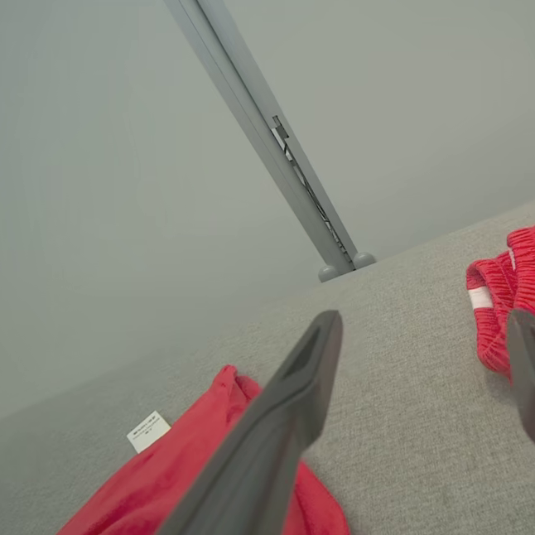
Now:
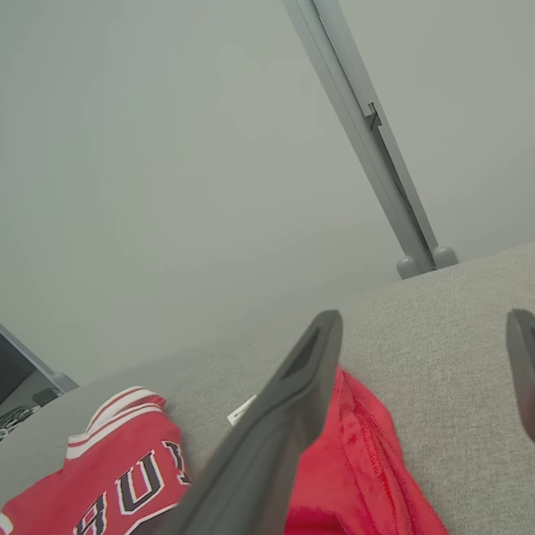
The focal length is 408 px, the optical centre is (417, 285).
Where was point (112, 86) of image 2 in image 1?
out of view
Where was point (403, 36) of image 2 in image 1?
[302, 50]
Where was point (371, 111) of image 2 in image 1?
[276, 123]
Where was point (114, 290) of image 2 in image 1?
[16, 324]
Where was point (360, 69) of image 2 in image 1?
[262, 83]
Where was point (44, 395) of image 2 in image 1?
out of view
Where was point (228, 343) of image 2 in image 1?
[135, 365]
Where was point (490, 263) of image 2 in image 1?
[390, 262]
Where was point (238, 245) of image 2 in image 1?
[150, 266]
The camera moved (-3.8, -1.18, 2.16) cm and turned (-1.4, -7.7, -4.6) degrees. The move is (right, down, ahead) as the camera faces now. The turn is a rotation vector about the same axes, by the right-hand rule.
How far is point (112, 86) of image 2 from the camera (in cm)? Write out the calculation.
Match in image 1: out of view, so can't triangulate
Estimated depth: about 61.1 cm
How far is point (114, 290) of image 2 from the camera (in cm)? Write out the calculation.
Match in image 1: (16, 324)
Lens distortion: too large to triangulate
Estimated depth: about 82.8 cm
